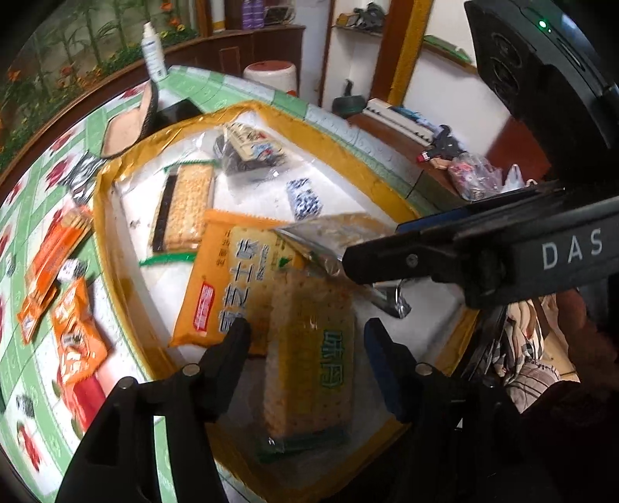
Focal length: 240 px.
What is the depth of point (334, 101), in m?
1.145
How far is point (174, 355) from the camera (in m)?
0.121
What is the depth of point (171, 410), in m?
0.052
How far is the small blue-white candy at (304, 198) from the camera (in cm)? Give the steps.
Real size ≈ 2.2 cm
Edge pixels: (290, 203), (316, 194)
Size in pixels = √((316 - 290)² + (203 - 194)²) = 28 px
Distance = focal length × real size / size in pixels = 240 × 2.2 / 28 = 18.9 cm
